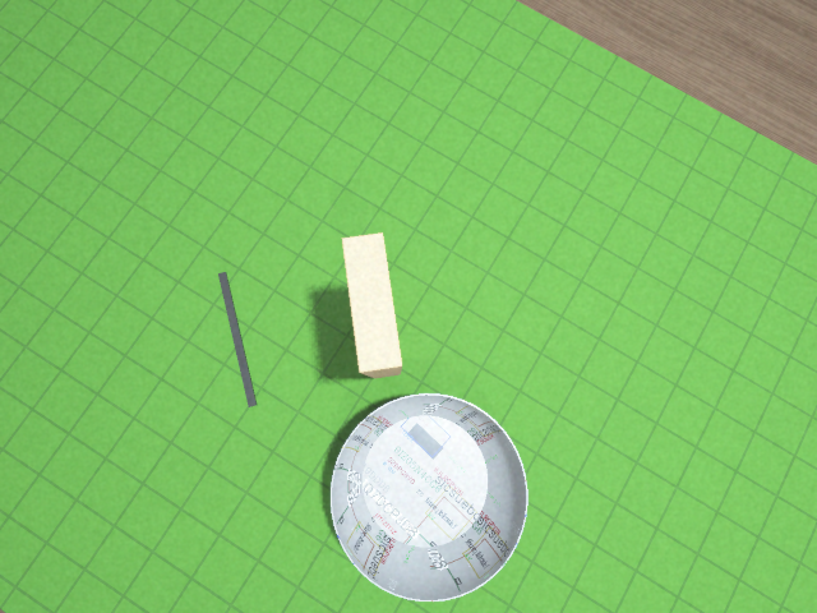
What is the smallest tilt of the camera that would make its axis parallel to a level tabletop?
80 degrees.
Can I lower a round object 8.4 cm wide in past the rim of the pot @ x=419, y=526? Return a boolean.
True
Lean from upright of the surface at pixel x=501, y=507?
25 degrees.
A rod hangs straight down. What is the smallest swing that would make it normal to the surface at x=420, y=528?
0 degrees.
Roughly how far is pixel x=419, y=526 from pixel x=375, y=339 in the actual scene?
26.1 cm.
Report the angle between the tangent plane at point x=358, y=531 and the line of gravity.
22 degrees.
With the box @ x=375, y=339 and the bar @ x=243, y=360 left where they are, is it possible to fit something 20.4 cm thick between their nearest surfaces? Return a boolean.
False
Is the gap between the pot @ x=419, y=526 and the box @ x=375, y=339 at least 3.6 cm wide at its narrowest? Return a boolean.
False
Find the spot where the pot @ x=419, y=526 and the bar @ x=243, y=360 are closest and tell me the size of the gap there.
11.2 cm.
